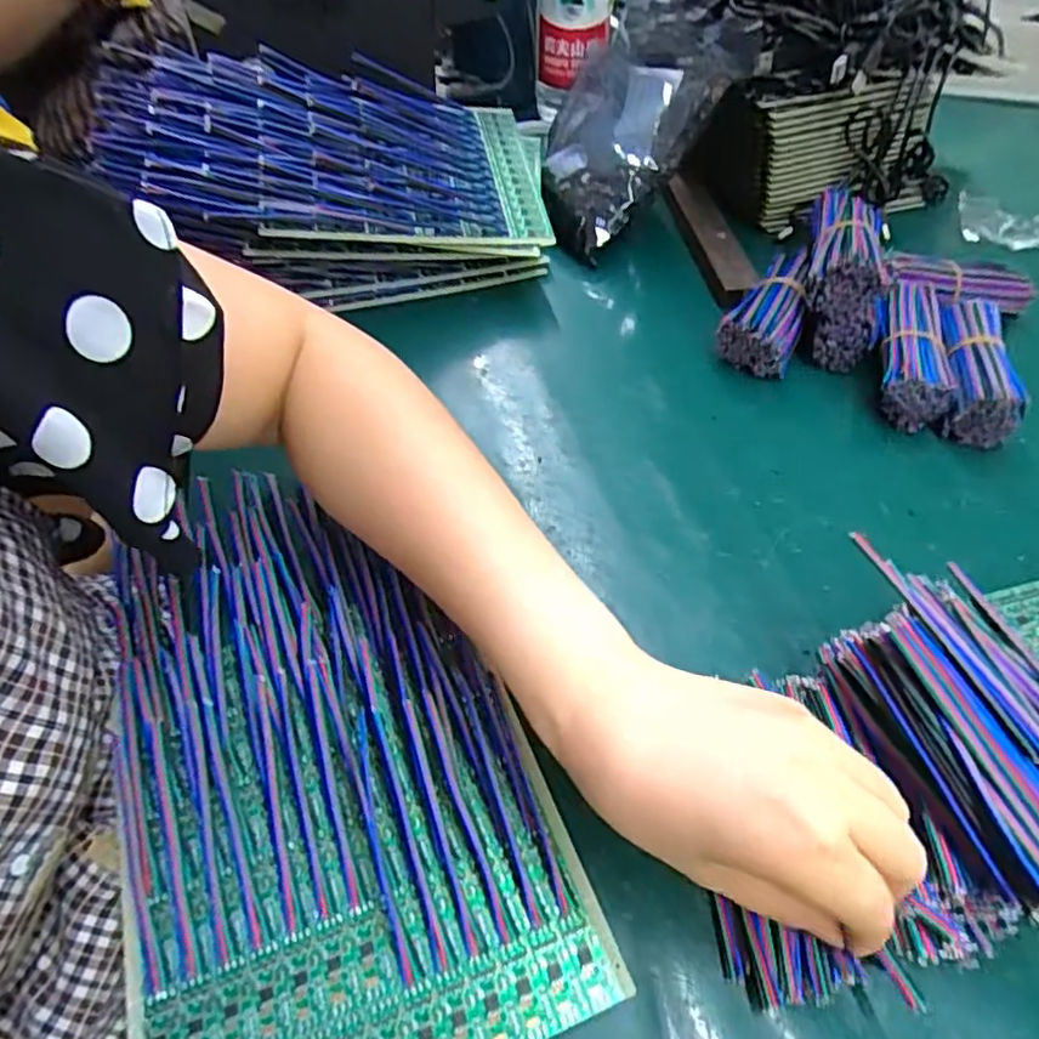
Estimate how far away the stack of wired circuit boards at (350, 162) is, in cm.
49.5
